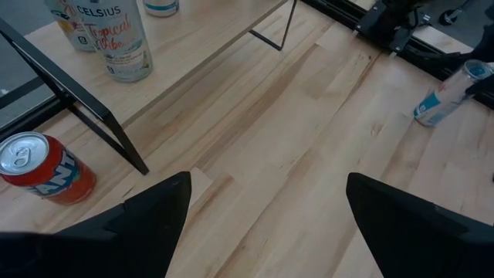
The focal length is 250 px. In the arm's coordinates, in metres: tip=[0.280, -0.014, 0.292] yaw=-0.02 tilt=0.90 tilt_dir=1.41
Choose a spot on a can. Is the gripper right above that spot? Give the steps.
Can: at (42, 168)
Spot straight below the gripper: (221, 257)
Gap right in the image ≈ -0.215 m
Gap up in the image ≈ 0.077 m
Image right, in the arm's axes = (cos(yaw), sin(yaw)) = (cos(-0.02), sin(-0.02)) = (1.000, -0.020)
Image up, in the arm's axes = (-sin(yaw), cos(yaw)) = (0.020, 1.000)
Move = gap right · image right + gap up · image up = -0.215 · (1.000, -0.020) + 0.077 · (0.020, 1.000) = (-0.213, 0.081) m
Goal = tip + move = (0.280, -0.014) + (-0.213, 0.081) = (0.067, 0.067) m
Length of the move = √((-0.213)² + 0.081²) = 0.228 m
Lined up (within 0.02 m)? 0.228 ≥ 0.02, so no
